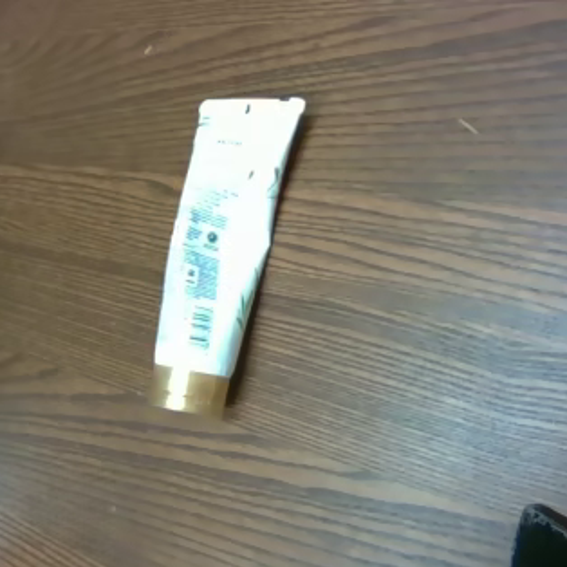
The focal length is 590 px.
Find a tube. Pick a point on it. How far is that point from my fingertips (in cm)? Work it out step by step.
Where the fingertips would meet: at (224, 537), depth ≈ 9.5 cm
Tube: at (244, 134), depth ≈ 38.4 cm
Ahead = object depth − fingertip depth = 38.4 − 9.5 = 28.9 cm
Right of the fingertips ≈ 1.3 cm
Down from the fingertips ≈ -15.8 cm
Distance = √(ahead² + right² + down²) = √(28.9² + 1.3² + (-15.8)²) = 33.0 cm
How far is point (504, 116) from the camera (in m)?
0.337
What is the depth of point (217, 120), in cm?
39.7
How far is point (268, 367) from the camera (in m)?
0.379
